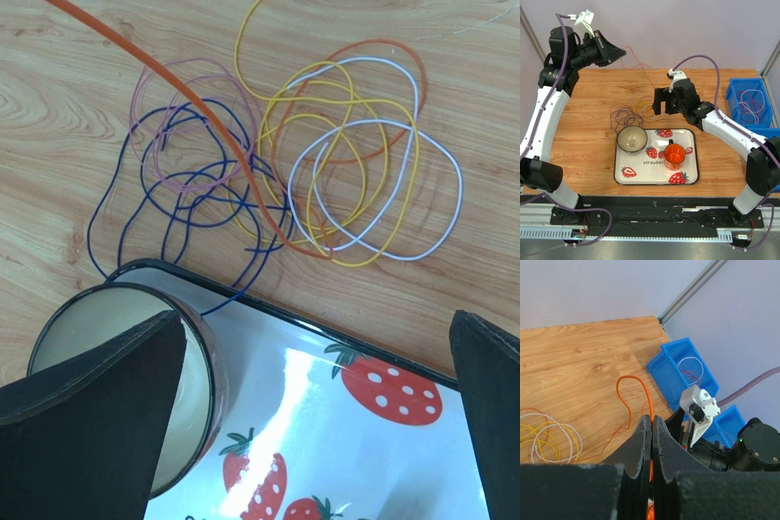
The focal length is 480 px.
The glossy white rectangular tray at pixel column 295, row 321 lies at roughly 316 mm from the camera.
Measured against the claw, the glossy white rectangular tray at pixel column 295, row 321 lies left.
